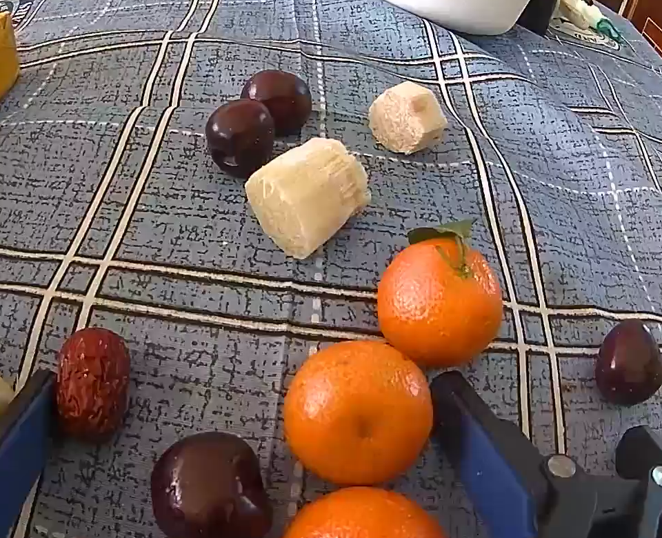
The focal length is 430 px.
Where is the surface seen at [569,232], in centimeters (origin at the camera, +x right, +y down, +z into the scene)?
(10.6, -1.4, 16.5)

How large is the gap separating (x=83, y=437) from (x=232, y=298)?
0.198 feet

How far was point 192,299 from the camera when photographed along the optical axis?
0.123 meters

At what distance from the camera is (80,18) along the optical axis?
22.2cm

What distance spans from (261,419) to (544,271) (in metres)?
0.117

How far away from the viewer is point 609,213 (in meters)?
0.180

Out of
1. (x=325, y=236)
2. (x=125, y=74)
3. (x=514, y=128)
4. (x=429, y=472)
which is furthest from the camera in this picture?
(x=514, y=128)

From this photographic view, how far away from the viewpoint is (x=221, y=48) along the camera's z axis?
0.196 meters

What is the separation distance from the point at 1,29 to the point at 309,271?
0.660 feet

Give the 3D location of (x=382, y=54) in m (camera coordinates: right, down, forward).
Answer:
(0.034, -0.123, 0.225)

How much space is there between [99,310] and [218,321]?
3.8 centimetres

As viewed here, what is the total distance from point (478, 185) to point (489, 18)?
142 millimetres

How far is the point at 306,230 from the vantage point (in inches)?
4.87

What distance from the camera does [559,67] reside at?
256 millimetres

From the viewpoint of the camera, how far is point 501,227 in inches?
6.34

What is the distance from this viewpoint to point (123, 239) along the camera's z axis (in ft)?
0.428

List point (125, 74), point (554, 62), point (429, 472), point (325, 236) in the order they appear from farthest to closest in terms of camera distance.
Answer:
1. point (554, 62)
2. point (125, 74)
3. point (325, 236)
4. point (429, 472)

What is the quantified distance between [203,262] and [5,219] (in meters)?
0.084

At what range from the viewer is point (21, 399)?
0.079 metres

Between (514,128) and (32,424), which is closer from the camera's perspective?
(32,424)

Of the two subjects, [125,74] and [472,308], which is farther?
[125,74]

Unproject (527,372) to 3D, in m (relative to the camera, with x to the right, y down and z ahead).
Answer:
(0.066, 0.034, 0.127)

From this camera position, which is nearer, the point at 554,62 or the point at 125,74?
the point at 125,74
